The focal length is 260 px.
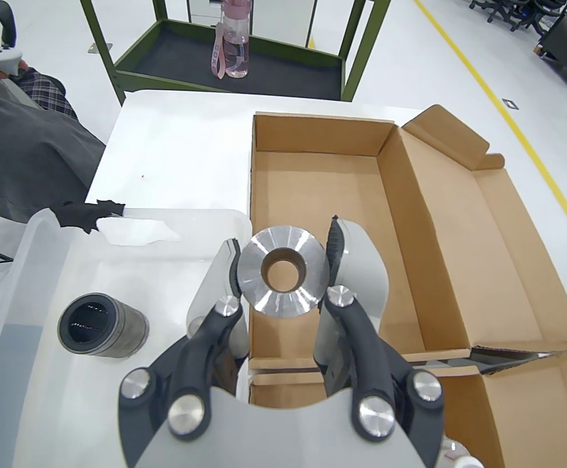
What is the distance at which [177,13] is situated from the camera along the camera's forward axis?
1.704 metres

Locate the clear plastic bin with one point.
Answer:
[9,309]

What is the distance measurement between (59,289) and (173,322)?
13.8cm

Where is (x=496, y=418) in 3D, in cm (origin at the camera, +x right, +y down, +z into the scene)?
(18.8, 16.3, 19.7)

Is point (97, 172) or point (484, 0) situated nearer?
point (97, 172)

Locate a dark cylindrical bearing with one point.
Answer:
(103,327)

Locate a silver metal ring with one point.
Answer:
(252, 280)

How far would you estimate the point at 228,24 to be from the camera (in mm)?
687

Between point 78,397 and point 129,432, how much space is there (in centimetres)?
27.4

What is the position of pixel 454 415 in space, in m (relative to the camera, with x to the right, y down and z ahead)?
(0.174, 0.186, 0.235)

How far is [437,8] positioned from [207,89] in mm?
3334

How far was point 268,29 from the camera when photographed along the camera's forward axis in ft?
5.040

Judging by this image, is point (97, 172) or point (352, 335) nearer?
point (352, 335)

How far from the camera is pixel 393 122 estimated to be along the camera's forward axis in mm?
368

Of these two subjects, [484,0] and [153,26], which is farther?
[484,0]

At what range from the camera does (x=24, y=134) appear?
37.7 centimetres

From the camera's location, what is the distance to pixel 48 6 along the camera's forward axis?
63.12 inches

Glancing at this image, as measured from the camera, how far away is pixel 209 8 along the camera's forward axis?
4.545 ft

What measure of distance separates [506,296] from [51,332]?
21.29 inches

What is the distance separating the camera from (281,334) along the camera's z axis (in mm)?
281
